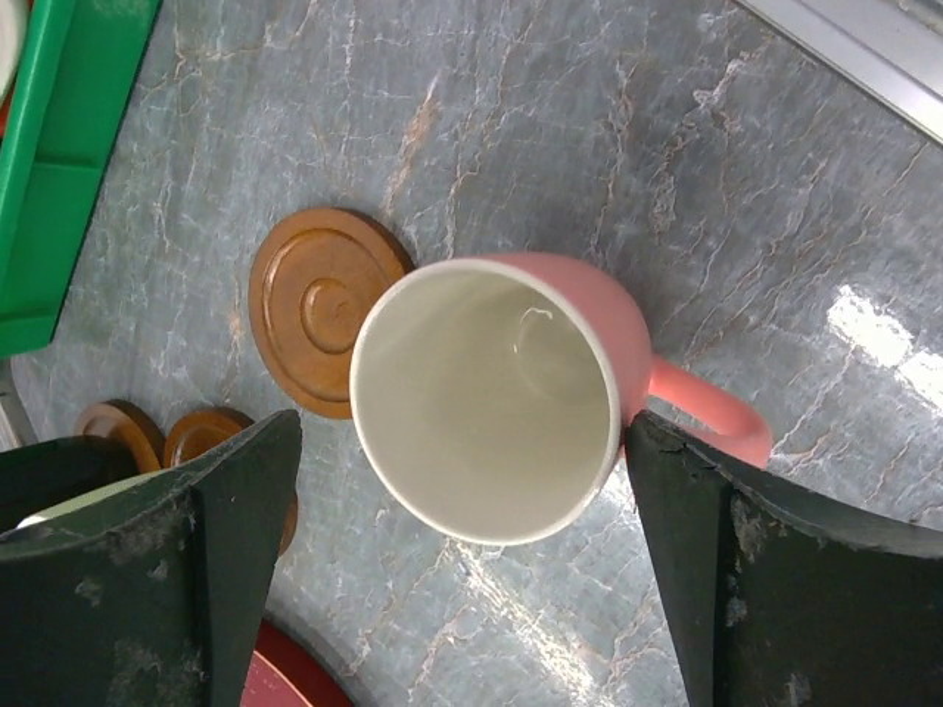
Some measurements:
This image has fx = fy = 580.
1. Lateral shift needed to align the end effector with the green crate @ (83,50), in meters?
Something like 0.199 meters left.
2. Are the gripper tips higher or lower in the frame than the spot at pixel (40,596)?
The gripper tips are higher in the frame.
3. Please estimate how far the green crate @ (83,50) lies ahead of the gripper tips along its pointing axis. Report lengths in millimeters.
238 millimeters ahead.
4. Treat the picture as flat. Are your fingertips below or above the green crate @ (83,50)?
The fingertips appear below the green crate @ (83,50) in the picture.
